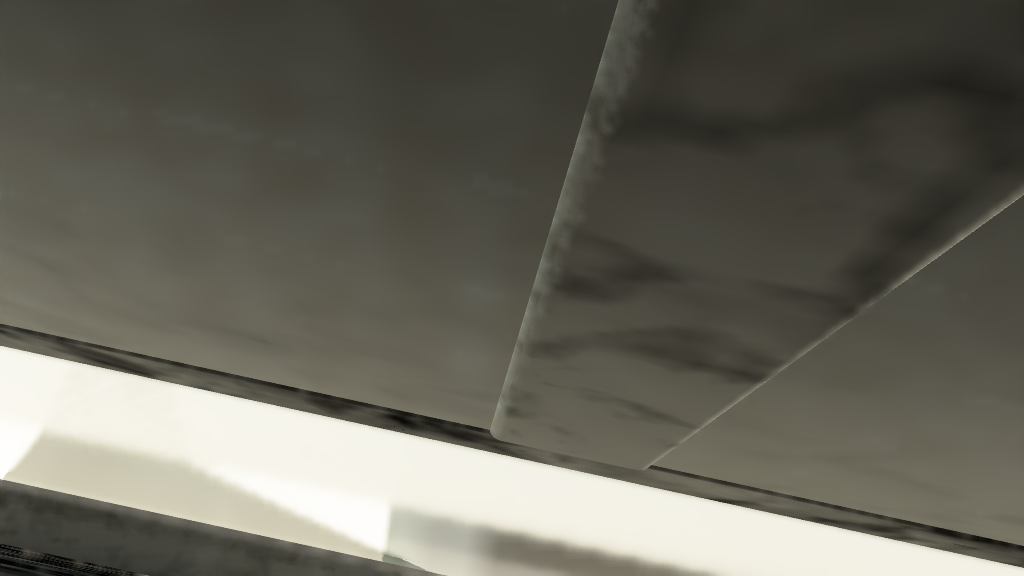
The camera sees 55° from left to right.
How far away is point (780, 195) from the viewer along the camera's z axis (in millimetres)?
93

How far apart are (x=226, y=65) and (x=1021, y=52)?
0.069 metres

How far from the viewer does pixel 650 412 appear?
7.12 inches

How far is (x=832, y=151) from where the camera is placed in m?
0.084

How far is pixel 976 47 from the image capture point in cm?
6.7

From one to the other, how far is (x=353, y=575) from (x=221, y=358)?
0.889m

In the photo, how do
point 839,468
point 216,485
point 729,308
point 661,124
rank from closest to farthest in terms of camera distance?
point 661,124
point 729,308
point 839,468
point 216,485

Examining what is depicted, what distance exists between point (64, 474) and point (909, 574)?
0.634 m

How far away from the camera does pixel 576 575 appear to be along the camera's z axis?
665 millimetres

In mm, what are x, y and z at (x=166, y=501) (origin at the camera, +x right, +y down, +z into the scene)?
(-286, 177, 812)

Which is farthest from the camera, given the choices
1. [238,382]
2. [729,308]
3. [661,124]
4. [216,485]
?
[216,485]

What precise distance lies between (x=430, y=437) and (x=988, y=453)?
0.140 metres

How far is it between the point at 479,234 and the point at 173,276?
70mm

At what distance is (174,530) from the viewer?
1.055 m

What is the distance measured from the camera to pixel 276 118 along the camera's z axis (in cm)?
10.4

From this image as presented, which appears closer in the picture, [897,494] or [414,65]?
[414,65]

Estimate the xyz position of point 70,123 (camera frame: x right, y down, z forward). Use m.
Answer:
(-0.052, -0.019, 0.116)

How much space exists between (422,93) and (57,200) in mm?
77

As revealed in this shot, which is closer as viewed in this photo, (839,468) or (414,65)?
(414,65)

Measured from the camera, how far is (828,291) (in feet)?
0.367

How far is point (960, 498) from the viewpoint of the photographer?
204 millimetres

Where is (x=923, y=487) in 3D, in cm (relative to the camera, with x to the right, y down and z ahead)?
(8.5, 4.1, 20.2)

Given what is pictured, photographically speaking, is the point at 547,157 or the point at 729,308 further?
the point at 729,308
